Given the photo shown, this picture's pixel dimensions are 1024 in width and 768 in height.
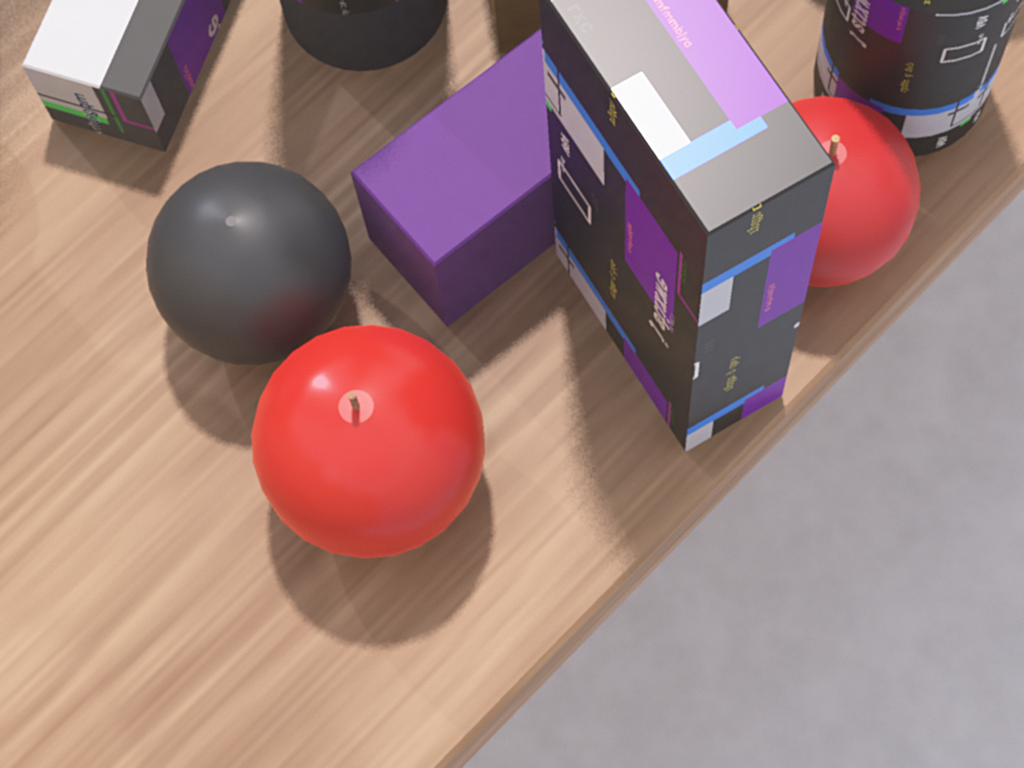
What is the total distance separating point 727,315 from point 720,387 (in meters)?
0.06

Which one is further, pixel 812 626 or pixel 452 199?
pixel 812 626

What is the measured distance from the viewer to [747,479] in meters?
1.60

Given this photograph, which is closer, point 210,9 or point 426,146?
point 426,146

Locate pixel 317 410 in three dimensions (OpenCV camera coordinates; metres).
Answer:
(-0.058, 0.008, 0.613)

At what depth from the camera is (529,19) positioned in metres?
0.71

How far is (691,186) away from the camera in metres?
0.51

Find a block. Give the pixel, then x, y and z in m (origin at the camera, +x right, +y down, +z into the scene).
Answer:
(466, 187), at (-0.014, -0.063, 0.649)

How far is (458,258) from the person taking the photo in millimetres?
650

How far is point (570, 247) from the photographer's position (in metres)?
0.67

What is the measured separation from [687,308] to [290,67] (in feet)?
0.74

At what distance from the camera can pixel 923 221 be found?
0.70m

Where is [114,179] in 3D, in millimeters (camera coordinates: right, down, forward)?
(-140, -72, 716)

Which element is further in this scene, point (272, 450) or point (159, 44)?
point (159, 44)

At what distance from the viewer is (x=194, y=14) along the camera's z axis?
0.71 meters

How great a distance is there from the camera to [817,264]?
2.141 ft

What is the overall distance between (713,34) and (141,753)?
295 millimetres

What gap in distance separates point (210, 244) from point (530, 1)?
5.74 inches
